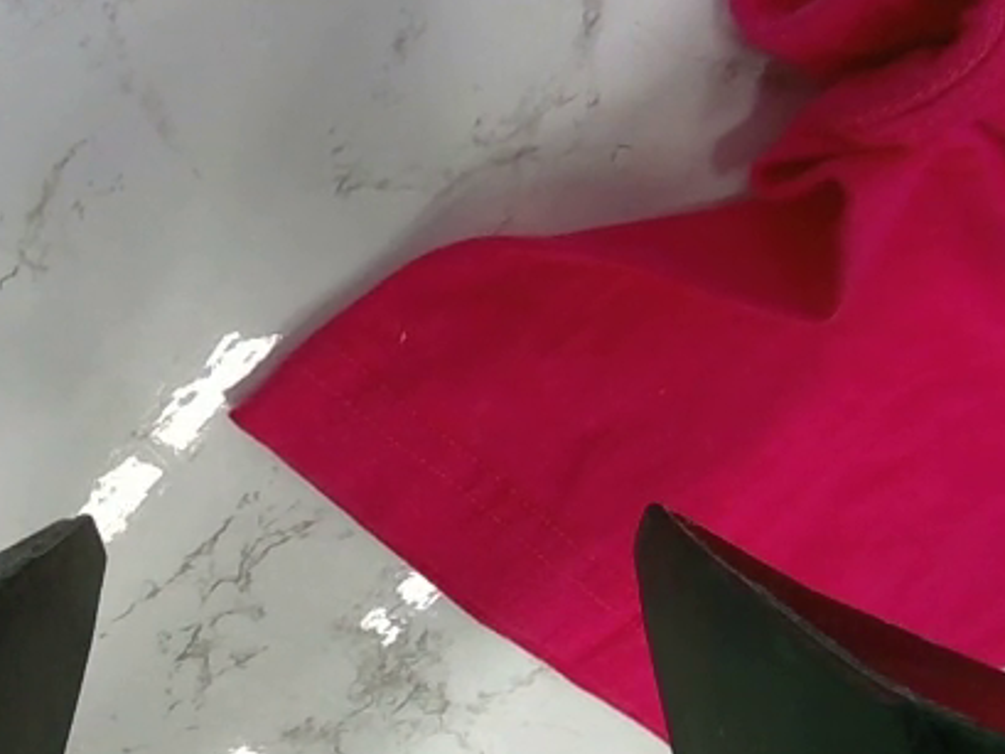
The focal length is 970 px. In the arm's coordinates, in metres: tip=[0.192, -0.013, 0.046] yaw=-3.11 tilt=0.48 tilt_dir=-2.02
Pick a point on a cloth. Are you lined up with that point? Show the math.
Cloth: at (868, 367)
Where the gripper would land: (316, 434)
Offset right in the picture ≈ 0.119 m
Offset up in the picture ≈ 0.002 m
Picture right, in the arm's axes = (cos(yaw), sin(yaw)) = (cos(-3.11), sin(-3.11)) = (-1.000, -0.032)
Picture up, in the arm's axes = (-sin(yaw), cos(yaw)) = (0.032, -1.000)
Move = offset right * picture right + offset up * picture up = 0.119 * (-1.000, -0.032) + 0.002 * (0.032, -1.000) = (-0.119, -0.006) m
Target = tip + move = (0.192, -0.013) + (-0.119, -0.006) = (0.073, -0.019) m
Length of the move = sqrt((-0.119)^2 + (-0.006)^2) = 0.119 m
Lined up (within 0.02 m)? 0.119 >= 0.02, so no
